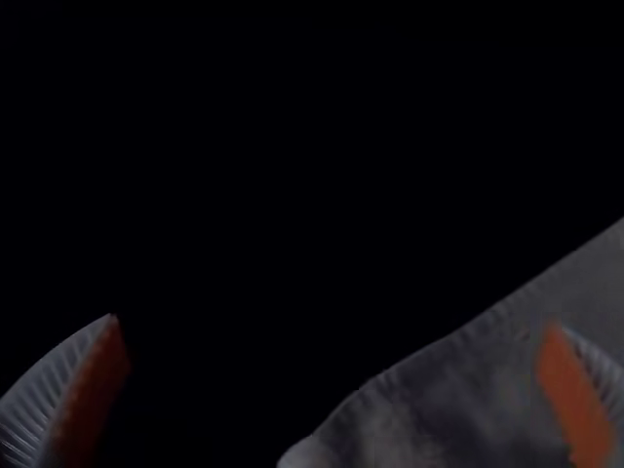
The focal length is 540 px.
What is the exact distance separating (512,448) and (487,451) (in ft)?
0.037

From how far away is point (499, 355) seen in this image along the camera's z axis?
209 millimetres

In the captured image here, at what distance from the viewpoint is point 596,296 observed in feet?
0.750

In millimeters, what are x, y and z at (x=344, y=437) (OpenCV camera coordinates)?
(3, 67, 177)

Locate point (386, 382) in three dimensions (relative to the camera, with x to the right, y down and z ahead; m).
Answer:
(0.018, 0.051, 0.193)

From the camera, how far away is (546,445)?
18.5cm

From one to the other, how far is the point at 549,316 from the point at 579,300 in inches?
0.78

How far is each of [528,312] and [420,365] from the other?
60 mm

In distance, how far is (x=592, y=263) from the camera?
9.36 inches

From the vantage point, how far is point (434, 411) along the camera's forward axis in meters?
0.188

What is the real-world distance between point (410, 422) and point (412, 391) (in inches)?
0.52

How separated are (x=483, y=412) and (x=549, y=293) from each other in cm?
7.0

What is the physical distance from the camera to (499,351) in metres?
0.210

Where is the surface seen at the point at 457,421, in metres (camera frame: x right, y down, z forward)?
(0.045, 0.066, 0.187)

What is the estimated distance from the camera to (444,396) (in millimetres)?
193

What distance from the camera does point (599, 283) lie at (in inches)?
9.14

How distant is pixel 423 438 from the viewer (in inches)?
7.06
